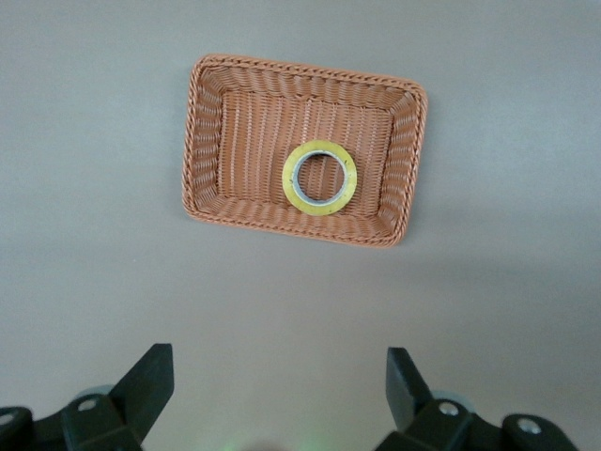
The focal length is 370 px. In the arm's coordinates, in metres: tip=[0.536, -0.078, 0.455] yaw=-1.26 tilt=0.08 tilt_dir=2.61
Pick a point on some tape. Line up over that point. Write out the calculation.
Tape: at (320, 209)
Going straight down, the gripper lands at: (312, 232)
Offset right in the image ≈ 0.013 m
Offset up in the image ≈ 0.034 m
Image right, in the arm's axes = (cos(yaw), sin(yaw)) = (cos(-1.26), sin(-1.26)) = (0.306, -0.952)
Image up, in the arm's axes = (-sin(yaw), cos(yaw)) = (0.952, 0.306)
Move = offset right × image right + offset up × image up = 0.013 × (0.306, -0.952) + 0.034 × (0.952, 0.306) = (0.036, -0.002) m
Goal = tip + move = (0.536, -0.078) + (0.036, -0.002) = (0.572, -0.080) m
Distance to move = √(0.036² + (-0.002)²) = 0.036 m
Lined up before moving (within 0.02 m)? 0.036 ≥ 0.02, so no
